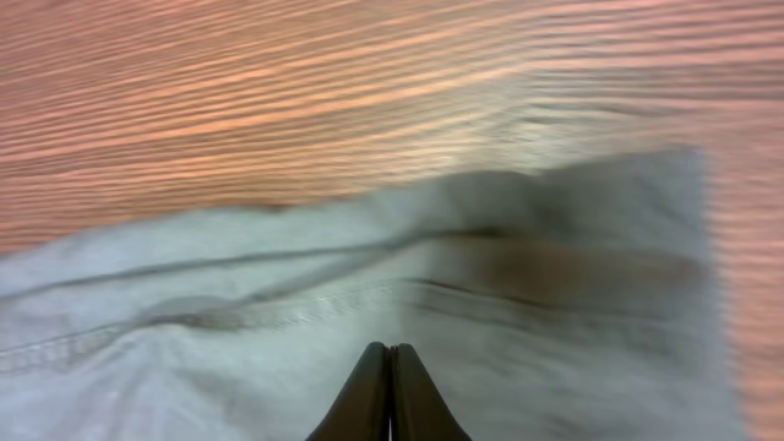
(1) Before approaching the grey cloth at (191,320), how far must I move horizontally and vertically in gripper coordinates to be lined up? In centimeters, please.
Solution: Left: 9.5 cm, then down: 5.2 cm
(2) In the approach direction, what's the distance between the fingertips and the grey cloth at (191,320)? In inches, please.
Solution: 3.2 in
